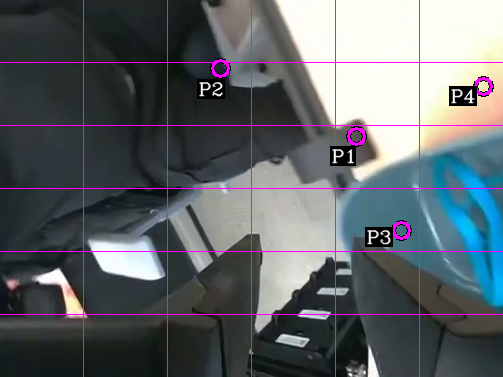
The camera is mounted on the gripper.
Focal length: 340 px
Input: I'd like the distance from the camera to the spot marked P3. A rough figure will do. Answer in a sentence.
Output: That's 165 millimetres.
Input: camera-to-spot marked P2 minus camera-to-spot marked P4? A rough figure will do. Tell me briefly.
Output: 609 millimetres farther.
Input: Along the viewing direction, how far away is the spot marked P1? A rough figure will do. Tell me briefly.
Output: 183 millimetres or so.
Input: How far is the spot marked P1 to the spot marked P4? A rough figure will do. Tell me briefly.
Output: Best guess: 63 millimetres.
